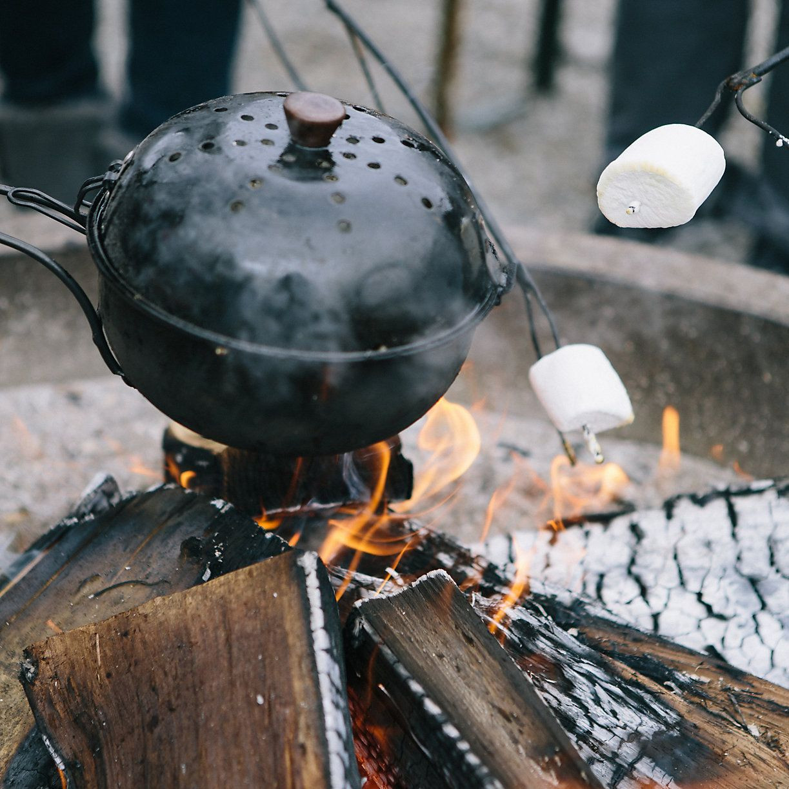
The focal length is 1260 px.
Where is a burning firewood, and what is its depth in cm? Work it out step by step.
Pixel: (280, 474)
Edges: (164, 464), (413, 484)
Span in the image = sqrt((413 - 164)^2 + (484 - 464)^2) = 250 px
True span ≈ 13.8 cm
Depth = focal length * true span / span in the image = 1260 * 13.8 / 250 = 69.6 cm
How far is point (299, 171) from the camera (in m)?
0.521
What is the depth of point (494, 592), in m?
0.656
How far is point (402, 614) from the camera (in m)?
0.574
